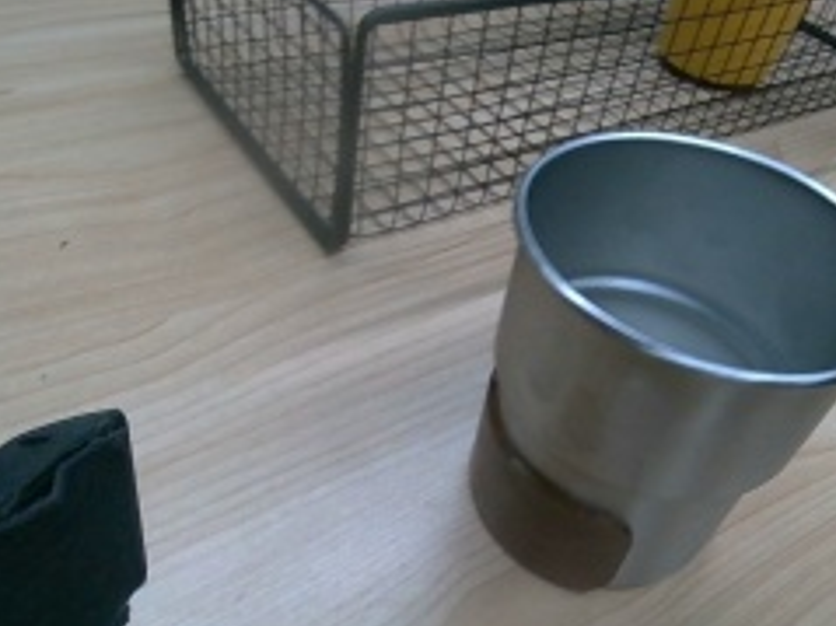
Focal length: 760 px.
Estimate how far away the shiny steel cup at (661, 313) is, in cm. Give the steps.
Physical size ≈ 10.7 cm
Endpoints: (476, 498), (800, 175)
Apparent size = √((800 − 476)² + (498 − 175)²) = 457 px
Depth = focal length × physical size ÷ apparent size = 760 × 10.7 ÷ 457 = 17.8 cm
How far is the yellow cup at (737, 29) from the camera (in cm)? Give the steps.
Physical size ≈ 6.2 cm
Endpoints: (662, 29), (795, 29)
Apparent size = 795 − 662 = 133 px
Depth = focal length × physical size ÷ apparent size = 760 × 6.2 ÷ 133 = 35.4 cm
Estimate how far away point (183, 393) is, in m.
0.214
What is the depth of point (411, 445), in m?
0.213
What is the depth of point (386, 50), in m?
0.367
